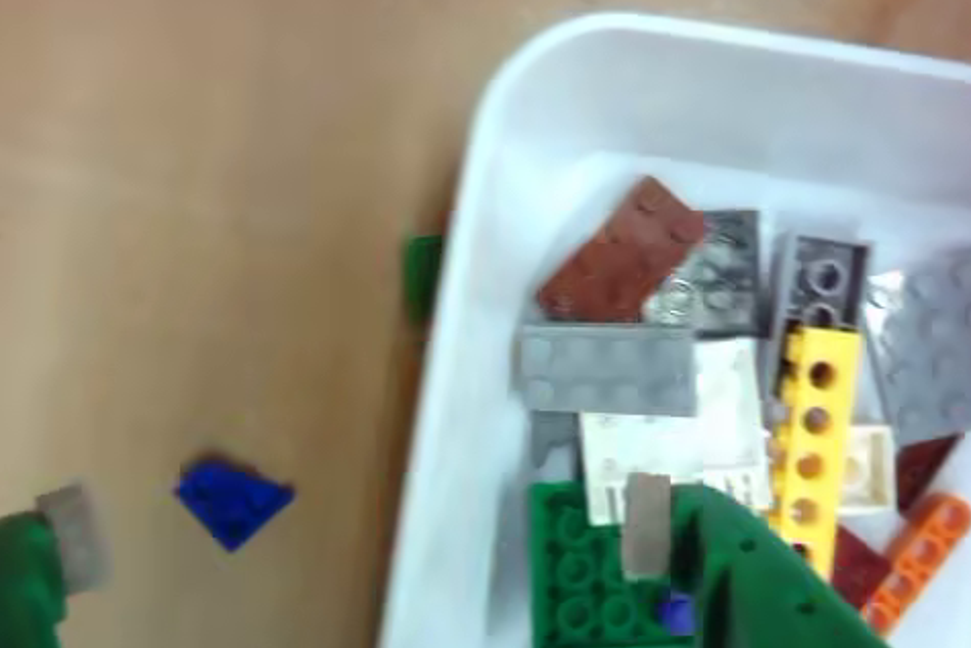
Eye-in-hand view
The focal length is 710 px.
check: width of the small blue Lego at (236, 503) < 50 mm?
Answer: yep
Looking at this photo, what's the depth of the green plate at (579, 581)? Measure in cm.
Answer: Somewhere near 16.9 cm.
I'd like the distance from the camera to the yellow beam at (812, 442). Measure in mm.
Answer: 171 mm.
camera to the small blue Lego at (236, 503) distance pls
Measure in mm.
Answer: It's roughly 185 mm from the lens.
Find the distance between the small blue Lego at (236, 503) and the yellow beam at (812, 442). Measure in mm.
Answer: About 146 mm apart.
